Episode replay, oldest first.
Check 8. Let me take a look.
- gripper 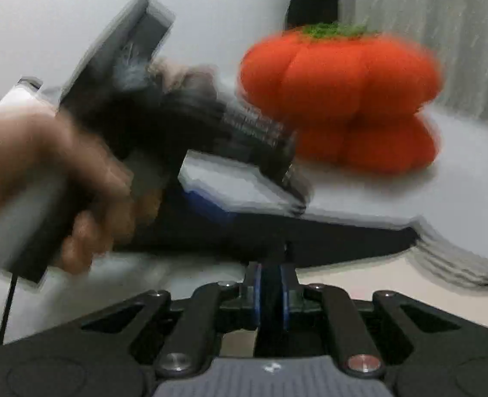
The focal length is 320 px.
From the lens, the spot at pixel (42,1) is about 1119 millimetres away.
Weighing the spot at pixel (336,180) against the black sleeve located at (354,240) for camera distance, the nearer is the black sleeve located at (354,240).
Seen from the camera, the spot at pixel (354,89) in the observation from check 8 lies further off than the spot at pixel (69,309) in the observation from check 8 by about 177 millimetres.
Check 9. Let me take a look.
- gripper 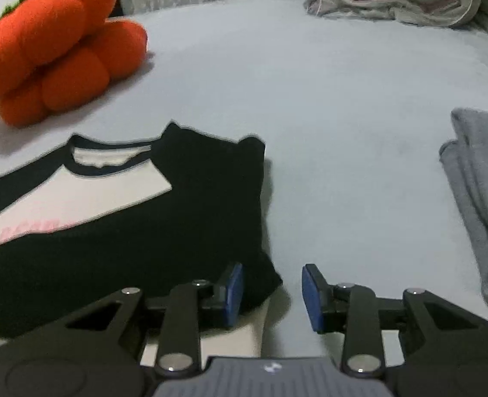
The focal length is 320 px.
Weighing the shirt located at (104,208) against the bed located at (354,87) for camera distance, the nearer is the shirt.
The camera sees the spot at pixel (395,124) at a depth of 306 millimetres.
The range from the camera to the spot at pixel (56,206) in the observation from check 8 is 155 millimetres.
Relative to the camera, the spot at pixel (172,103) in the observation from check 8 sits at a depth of 169 millimetres.
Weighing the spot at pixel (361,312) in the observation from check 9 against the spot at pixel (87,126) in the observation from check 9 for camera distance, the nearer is the spot at pixel (361,312) in the observation from check 9.
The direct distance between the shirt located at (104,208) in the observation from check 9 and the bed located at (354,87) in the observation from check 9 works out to 332 millimetres.
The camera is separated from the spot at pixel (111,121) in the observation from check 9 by 422 millimetres.
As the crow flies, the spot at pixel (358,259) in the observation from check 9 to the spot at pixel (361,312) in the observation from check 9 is 130 millimetres.
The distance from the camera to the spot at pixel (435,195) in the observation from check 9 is 228 millimetres.
